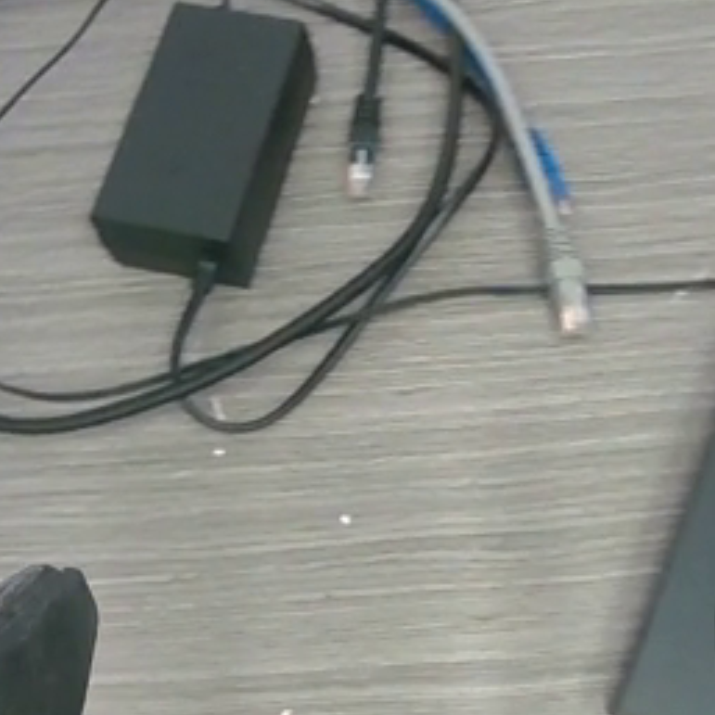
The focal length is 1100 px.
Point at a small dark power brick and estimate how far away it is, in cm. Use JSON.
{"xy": [193, 182], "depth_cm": 40.9}
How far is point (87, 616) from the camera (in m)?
0.152
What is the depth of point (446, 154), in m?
0.436
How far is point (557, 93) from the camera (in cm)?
45.9
